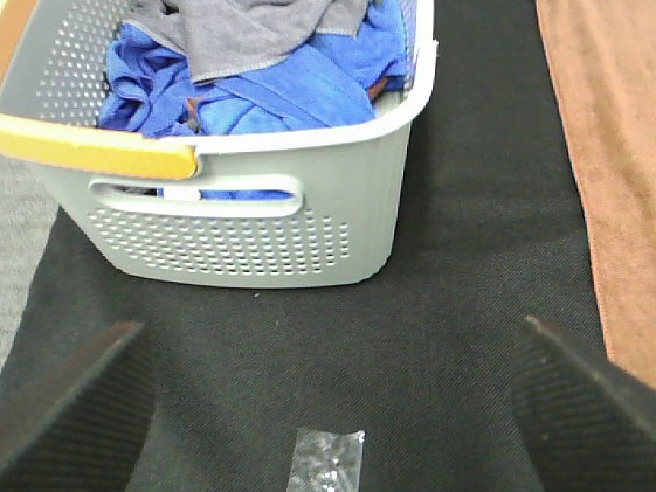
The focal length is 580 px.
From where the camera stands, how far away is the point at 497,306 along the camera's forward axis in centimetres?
43.1

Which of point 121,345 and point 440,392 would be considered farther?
point 440,392

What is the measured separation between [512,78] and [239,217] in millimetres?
329

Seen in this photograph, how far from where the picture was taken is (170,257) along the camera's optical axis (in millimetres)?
405

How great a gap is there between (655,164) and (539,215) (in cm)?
11.2

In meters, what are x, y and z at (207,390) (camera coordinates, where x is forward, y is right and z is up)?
(0.413, -0.084, -0.101)

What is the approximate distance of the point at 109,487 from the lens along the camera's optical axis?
103mm

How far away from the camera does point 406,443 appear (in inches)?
15.28

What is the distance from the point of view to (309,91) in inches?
18.06

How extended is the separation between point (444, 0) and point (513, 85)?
136 mm

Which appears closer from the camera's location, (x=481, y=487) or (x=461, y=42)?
(x=481, y=487)

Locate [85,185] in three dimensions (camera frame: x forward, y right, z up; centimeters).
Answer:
(33.0, -13.8, 3.5)

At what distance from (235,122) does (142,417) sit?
0.356 m

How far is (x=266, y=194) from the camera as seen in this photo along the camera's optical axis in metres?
0.345

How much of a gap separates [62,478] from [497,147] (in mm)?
471

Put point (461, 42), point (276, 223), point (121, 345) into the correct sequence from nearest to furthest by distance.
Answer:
point (121, 345) < point (276, 223) < point (461, 42)

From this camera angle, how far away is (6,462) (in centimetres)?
7.1

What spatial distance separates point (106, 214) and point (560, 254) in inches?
13.03

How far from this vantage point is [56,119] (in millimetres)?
396

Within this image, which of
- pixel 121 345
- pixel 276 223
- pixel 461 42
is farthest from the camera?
pixel 461 42

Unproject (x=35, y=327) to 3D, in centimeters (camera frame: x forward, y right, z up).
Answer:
(44.6, -22.0, -6.1)

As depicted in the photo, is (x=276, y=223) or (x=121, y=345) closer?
(x=121, y=345)

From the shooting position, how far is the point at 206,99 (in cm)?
45.8
